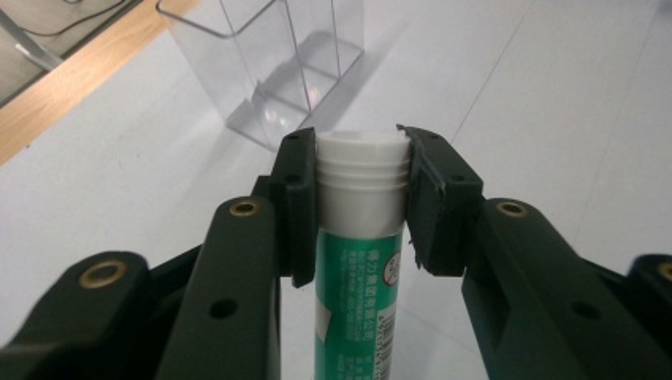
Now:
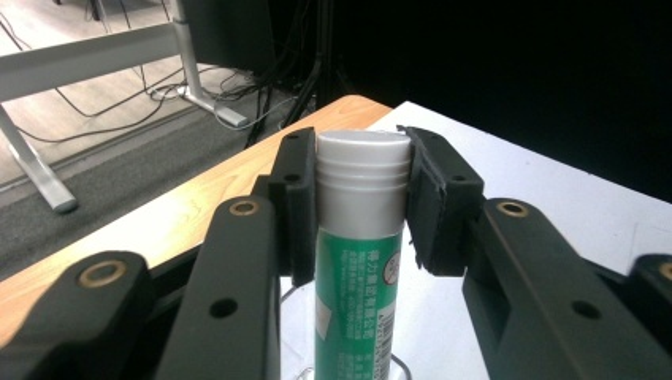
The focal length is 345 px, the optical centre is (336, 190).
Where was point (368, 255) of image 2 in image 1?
moved
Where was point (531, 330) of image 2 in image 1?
on the gripper
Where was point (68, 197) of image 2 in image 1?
hidden
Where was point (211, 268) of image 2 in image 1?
on the gripper
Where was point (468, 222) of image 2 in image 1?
on the gripper
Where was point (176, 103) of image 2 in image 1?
out of view
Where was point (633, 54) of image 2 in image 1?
out of view
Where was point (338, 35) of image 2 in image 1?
out of view
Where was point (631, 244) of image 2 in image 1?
out of view
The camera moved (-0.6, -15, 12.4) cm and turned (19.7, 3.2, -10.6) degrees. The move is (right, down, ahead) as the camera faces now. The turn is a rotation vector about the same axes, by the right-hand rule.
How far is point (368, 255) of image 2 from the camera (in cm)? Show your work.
In image 1: it moved, so can't triangulate
Estimated depth ≈ 10.2 cm
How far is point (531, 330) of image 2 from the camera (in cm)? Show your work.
In image 1: it moves with the camera, so can't triangulate
Estimated depth ≈ 5.6 cm
